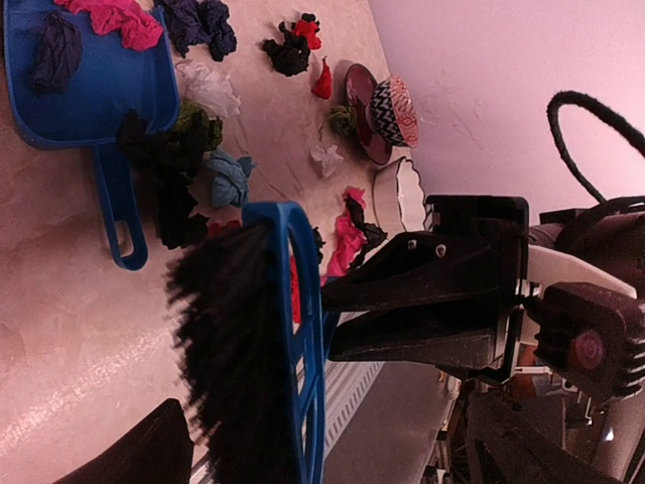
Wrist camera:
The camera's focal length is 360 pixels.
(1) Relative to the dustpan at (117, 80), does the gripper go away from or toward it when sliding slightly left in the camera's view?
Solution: Toward
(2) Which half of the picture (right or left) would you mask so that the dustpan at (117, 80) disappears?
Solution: Left
